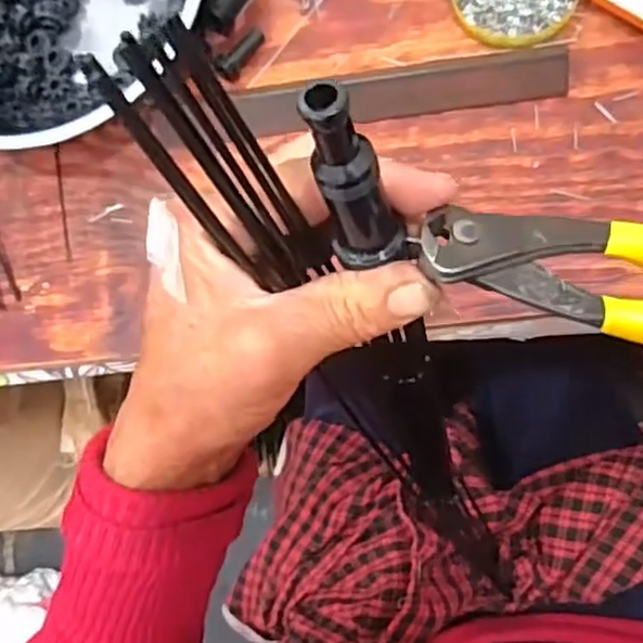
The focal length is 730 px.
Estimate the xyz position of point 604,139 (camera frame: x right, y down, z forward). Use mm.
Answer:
(181, -114, 451)

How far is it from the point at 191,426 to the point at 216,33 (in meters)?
0.361

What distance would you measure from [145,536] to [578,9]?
41.3cm

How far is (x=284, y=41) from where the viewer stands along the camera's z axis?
0.517 meters

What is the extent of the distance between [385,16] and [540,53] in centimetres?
10.9

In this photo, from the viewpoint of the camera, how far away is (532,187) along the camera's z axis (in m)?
0.453

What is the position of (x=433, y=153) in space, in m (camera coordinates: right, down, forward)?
(0.075, -0.106, 0.474)

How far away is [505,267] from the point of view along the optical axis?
8.92 inches

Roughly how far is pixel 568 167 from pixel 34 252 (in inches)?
14.12

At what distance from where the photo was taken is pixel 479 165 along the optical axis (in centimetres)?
46.5

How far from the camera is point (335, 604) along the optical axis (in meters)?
0.567

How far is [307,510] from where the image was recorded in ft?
2.022

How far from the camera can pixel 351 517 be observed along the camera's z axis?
1.933ft

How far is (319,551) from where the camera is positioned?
23.09 inches

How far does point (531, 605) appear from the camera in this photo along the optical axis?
0.534 metres

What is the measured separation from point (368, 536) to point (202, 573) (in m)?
0.293

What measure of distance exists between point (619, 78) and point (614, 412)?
290 mm

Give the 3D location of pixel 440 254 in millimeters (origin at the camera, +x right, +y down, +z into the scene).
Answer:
(38, -20, 225)
